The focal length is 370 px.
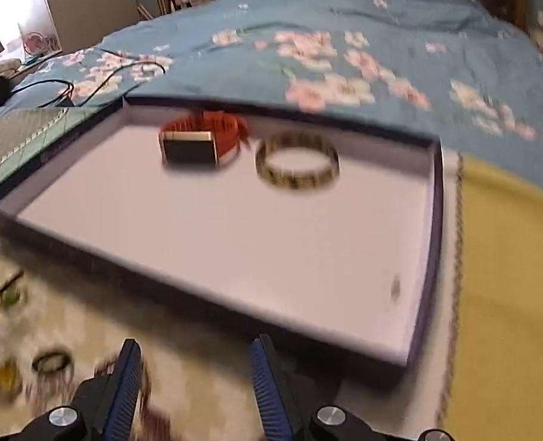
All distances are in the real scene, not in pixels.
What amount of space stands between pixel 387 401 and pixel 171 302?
0.110 metres

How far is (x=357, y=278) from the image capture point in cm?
19.3

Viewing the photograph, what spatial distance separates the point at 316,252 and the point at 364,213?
4.8 cm

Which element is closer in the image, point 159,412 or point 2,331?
point 159,412

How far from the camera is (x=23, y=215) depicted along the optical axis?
0.244 m

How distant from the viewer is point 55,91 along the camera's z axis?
743mm

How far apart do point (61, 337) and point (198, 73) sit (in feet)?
1.730

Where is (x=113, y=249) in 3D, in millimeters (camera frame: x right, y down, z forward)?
(-97, 17, 211)

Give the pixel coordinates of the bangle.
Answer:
[298, 161]

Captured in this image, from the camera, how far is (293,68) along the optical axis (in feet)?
1.880

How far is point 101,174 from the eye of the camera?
278 mm

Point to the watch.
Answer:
[200, 142]

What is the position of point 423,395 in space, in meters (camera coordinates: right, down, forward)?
(0.072, 0.074, 0.142)

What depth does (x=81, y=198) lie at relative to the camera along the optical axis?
255mm

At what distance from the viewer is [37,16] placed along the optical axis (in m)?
1.864

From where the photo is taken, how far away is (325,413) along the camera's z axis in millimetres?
77

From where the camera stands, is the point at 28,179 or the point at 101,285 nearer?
the point at 101,285

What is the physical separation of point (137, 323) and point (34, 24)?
9.008 feet

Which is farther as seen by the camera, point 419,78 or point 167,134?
point 419,78
